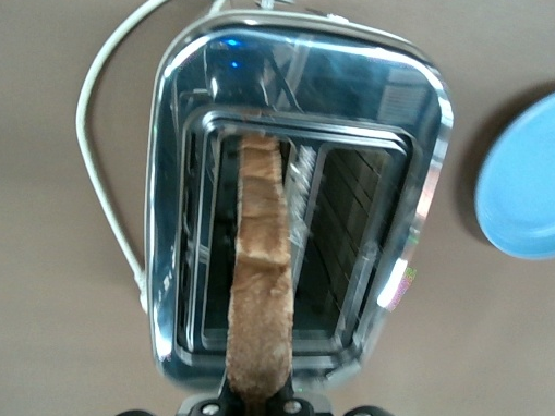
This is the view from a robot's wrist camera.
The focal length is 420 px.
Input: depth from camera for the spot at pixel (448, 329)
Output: about 54.7 cm
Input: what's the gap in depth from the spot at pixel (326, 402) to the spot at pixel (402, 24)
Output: about 19.3 cm
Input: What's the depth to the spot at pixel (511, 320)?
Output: about 55.3 cm
